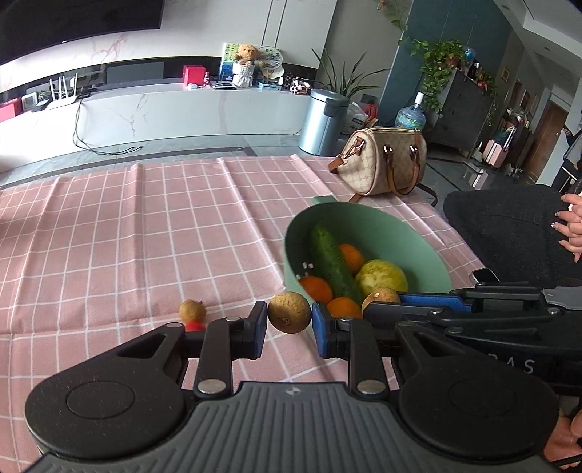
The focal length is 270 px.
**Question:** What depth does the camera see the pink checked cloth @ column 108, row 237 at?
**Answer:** 306 millimetres

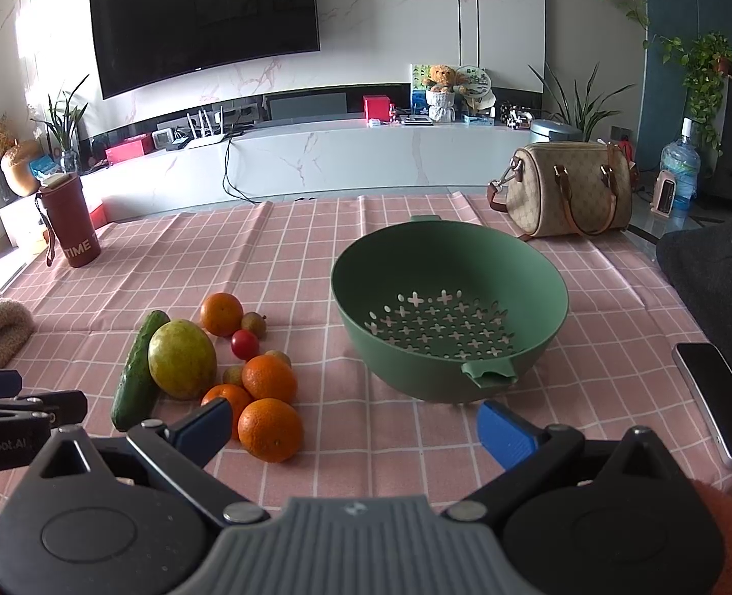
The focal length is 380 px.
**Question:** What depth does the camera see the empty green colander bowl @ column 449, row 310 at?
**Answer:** 383 millimetres

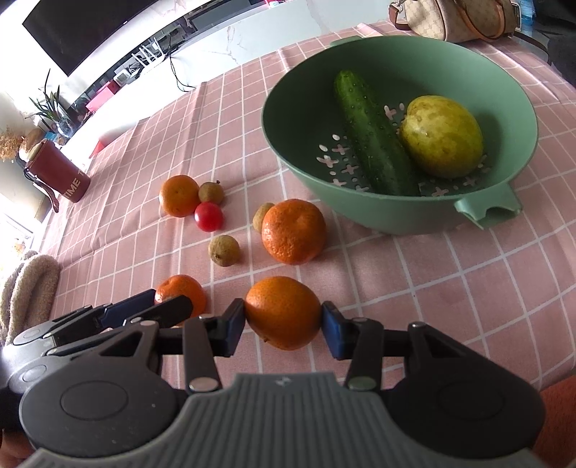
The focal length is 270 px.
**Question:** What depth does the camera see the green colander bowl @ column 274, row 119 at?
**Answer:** 180 millimetres

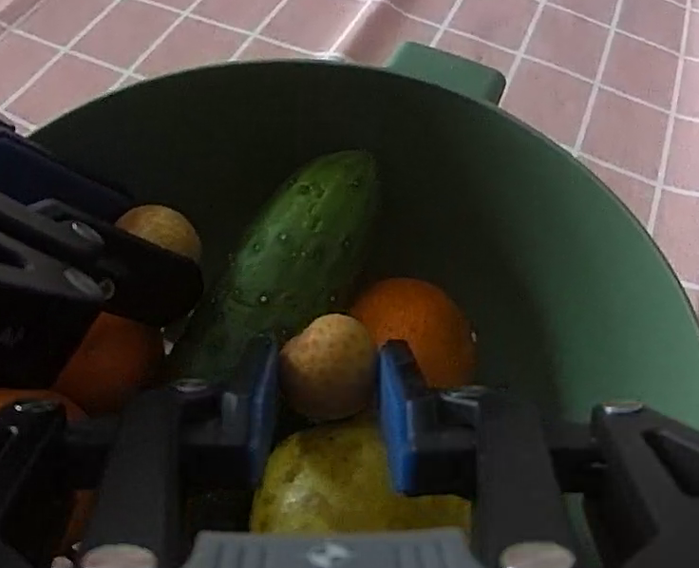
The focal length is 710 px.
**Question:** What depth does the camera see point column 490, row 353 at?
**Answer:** 215 millimetres

